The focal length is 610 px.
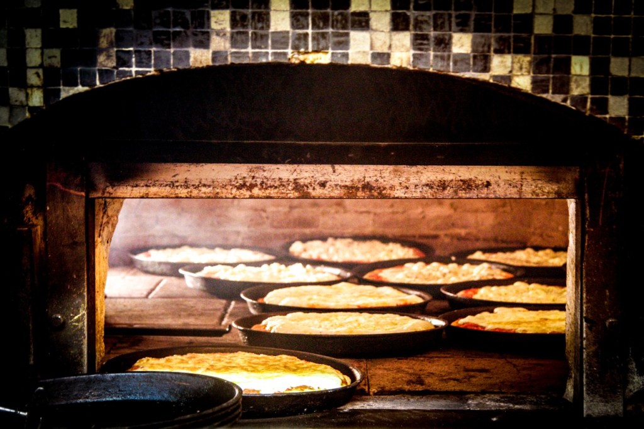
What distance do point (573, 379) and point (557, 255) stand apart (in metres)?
2.96

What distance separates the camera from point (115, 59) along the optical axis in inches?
83.7

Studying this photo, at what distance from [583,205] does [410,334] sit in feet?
3.54

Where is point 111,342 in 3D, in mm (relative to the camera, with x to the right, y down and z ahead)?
(-1158, 706, 3365)

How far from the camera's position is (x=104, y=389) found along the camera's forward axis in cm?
217

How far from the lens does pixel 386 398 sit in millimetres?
2605

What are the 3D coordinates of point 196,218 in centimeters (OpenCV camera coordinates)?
(-118, 4, 575)

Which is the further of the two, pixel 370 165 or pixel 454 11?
pixel 370 165

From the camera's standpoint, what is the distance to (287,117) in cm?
257

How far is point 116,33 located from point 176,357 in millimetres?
1512

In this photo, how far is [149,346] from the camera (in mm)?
3303

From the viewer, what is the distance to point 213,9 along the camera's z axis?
2123mm

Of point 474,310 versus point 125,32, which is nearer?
point 125,32

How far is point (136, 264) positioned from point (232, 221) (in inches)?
37.2

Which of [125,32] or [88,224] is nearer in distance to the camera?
[125,32]

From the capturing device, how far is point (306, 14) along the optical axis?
2.11m

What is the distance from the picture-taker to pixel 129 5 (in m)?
2.13

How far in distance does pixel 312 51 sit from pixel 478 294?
250 centimetres

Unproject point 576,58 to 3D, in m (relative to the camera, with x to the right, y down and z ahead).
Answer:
(0.90, -0.56, 2.17)

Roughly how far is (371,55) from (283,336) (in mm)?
1524

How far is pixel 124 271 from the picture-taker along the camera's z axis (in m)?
5.43

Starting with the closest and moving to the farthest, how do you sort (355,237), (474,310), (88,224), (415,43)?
(415,43)
(88,224)
(474,310)
(355,237)

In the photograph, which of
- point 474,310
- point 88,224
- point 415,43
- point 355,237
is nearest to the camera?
point 415,43
